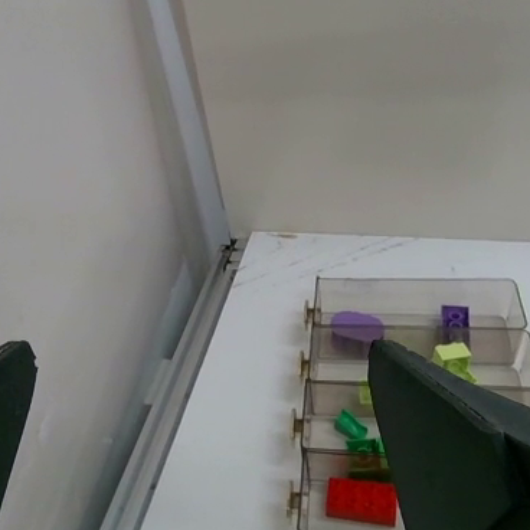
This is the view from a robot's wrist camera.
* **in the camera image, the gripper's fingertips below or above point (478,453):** above
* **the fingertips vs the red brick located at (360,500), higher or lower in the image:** higher
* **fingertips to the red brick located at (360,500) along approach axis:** 3.8 in
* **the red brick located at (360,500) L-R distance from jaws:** 5.5 in right
